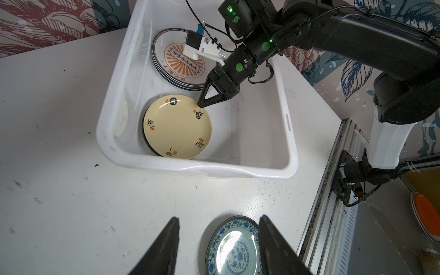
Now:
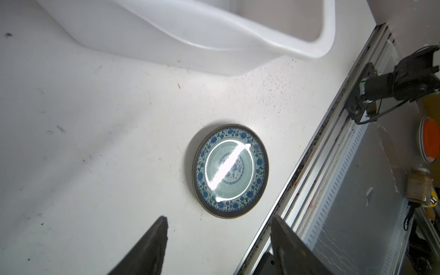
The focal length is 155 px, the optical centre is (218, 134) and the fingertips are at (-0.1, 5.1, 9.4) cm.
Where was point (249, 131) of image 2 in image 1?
[251, 221]
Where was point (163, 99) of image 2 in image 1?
[184, 198]
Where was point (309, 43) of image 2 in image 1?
[282, 170]
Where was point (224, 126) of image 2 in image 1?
[230, 218]
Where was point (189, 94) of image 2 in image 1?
[203, 192]
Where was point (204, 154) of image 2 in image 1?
[214, 245]
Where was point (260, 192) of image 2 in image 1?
out of view
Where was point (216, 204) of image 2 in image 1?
out of view
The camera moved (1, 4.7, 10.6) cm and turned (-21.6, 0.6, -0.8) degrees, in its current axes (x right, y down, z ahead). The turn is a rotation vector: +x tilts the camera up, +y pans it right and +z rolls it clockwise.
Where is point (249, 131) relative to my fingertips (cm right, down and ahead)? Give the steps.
Match in image 1: (251, 221)
Lens distortion: small, but non-square pixels can throw off triangulation
Estimated depth ≈ 28.4 cm
Right of the camera ≈ 5.6 cm
Down from the camera ≈ -0.4 cm
Offset = (right, down, depth) - fingertips = (5.6, -0.4, 28.4) - (-0.1, 5.1, 9.4) = (5.7, -5.5, 19.0) cm
Would closing now pinch that exact spot? no
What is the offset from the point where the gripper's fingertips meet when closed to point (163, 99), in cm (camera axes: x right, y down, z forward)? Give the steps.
Match in image 1: (184, 198)
Lens distortion: small, but non-square pixels can throw off triangulation
Estimated depth ≈ 24.1 cm
Right of the camera ≈ -8.6 cm
Down from the camera ≈ -5.0 cm
Offset = (right, down, depth) - fingertips = (-8.6, -5.0, 24.1) - (-0.1, 5.1, 9.4) = (-8.5, -10.1, 14.7) cm
Would closing now pinch that exact spot? no
